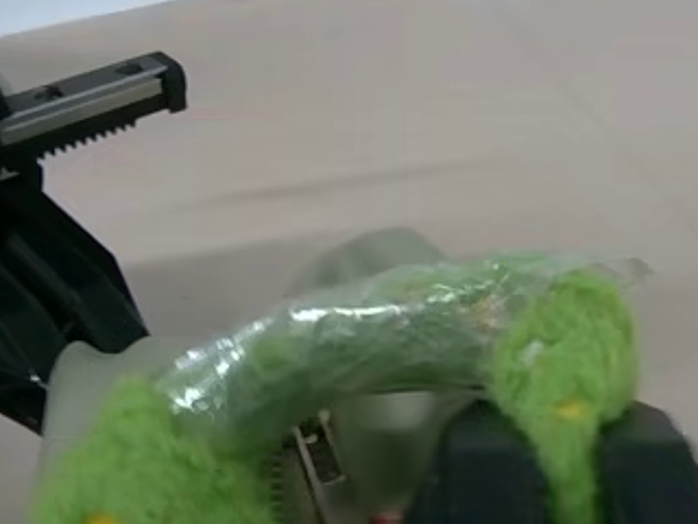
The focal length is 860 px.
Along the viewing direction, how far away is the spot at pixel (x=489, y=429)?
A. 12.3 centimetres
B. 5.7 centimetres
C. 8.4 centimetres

C.

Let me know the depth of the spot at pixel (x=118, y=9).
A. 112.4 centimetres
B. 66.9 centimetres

B.

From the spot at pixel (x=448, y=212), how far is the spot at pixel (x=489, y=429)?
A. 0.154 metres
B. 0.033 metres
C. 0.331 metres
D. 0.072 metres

C.

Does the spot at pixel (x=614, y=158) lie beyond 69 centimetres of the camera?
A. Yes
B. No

B.

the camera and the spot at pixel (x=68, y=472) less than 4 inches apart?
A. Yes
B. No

A.

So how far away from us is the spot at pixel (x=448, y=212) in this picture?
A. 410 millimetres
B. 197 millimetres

A.

